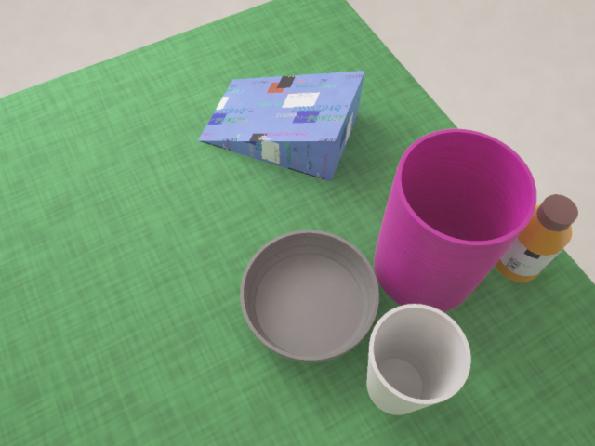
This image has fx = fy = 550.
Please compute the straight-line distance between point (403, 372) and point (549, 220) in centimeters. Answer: 18.5 centimeters
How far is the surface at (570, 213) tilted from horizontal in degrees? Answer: 0 degrees
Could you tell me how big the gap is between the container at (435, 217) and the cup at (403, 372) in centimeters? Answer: 3.5 centimeters
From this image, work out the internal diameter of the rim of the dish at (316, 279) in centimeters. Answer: 12.2 centimeters
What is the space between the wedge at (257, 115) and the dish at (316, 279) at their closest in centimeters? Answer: 8.2 centimeters
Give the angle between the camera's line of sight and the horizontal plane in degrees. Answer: 61 degrees
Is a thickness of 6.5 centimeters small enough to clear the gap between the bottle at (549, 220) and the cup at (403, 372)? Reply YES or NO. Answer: YES
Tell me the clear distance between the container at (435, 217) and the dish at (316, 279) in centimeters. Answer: 0.9 centimeters
